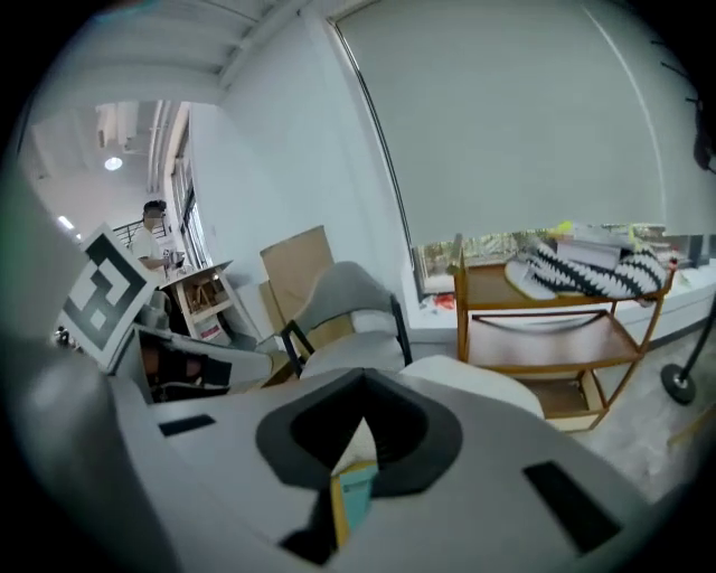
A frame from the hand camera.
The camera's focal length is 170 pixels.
Question: How far apart are pixel column 344, row 235 and pixel column 421, row 367 in real space, point to point?
(A) 70.7 cm
(B) 202.0 cm
(C) 341.4 cm
(D) 119.5 cm
Answer: (A) 70.7 cm

Question: How far into the scene is pixel column 421, row 367, counting from the camera?
(A) 69.9 cm
(B) 101.2 cm
(C) 33.4 cm
(D) 48.3 cm
Answer: (D) 48.3 cm

Question: Can you tell how far pixel column 344, row 235 is from the camera?
(A) 86.7 cm
(B) 179.7 cm
Answer: (A) 86.7 cm

